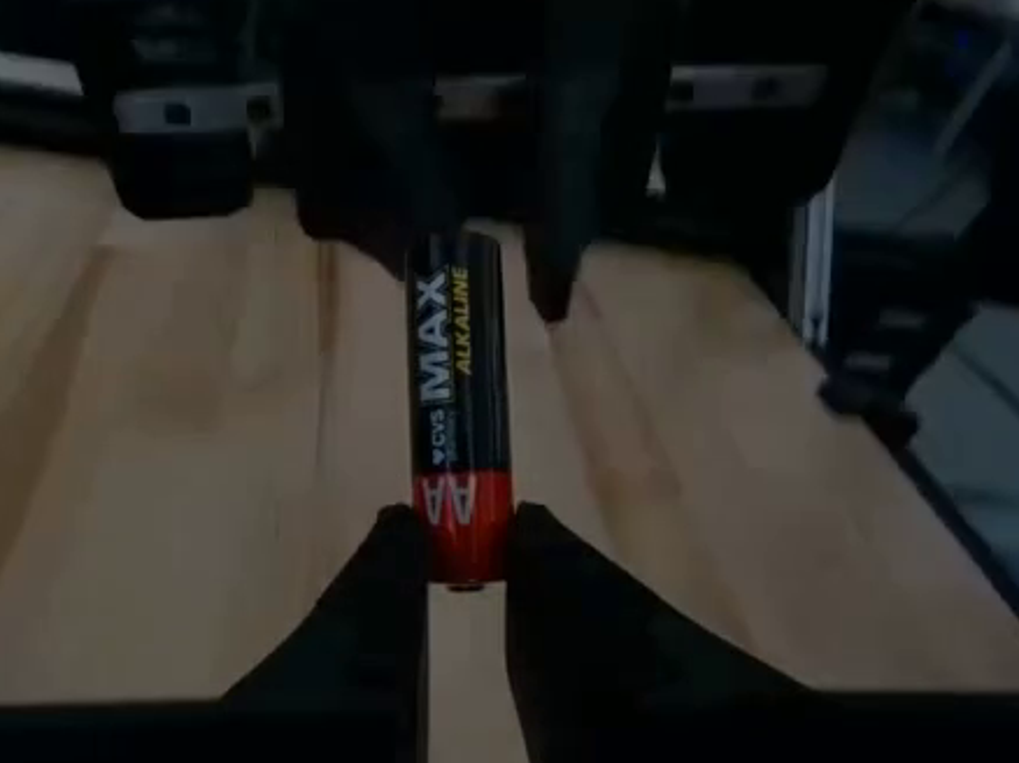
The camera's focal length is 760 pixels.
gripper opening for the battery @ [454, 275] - 0.012 meters
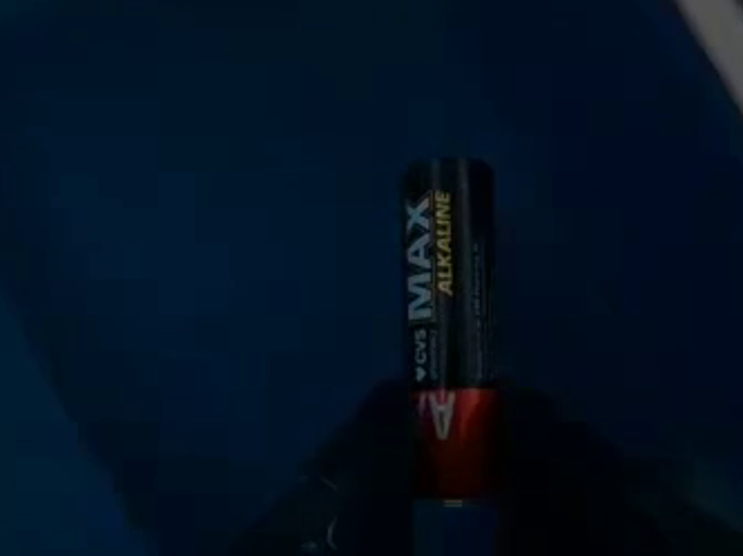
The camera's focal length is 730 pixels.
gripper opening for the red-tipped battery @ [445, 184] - 0.011 meters
